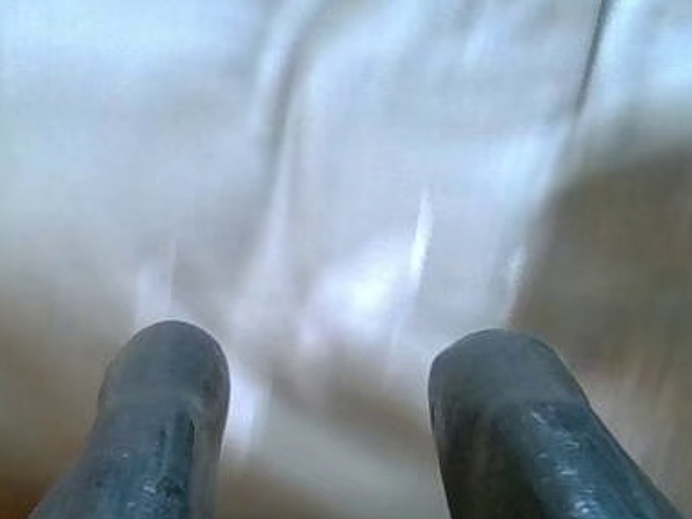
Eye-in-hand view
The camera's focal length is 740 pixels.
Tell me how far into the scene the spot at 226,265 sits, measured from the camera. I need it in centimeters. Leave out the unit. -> 26.6
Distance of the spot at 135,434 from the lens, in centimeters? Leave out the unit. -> 6.6
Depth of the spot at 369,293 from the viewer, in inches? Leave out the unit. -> 10.5
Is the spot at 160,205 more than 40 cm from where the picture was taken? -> no
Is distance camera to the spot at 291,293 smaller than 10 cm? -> no
